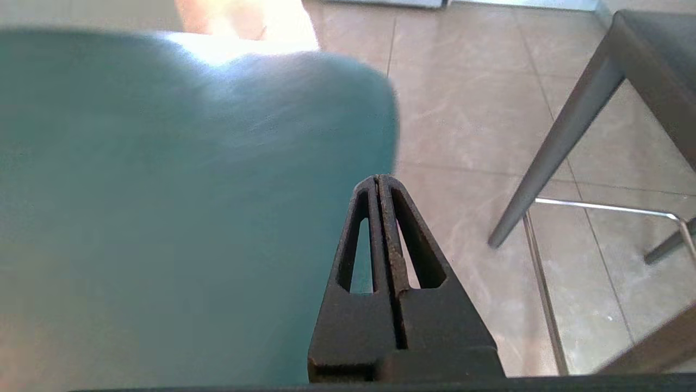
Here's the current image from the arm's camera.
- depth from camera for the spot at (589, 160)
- approximately 115 cm
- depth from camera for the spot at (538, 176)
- approximately 71 cm
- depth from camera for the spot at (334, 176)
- approximately 22 cm
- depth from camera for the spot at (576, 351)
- approximately 75 cm
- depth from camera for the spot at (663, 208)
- approximately 102 cm
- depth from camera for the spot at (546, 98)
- approximately 136 cm
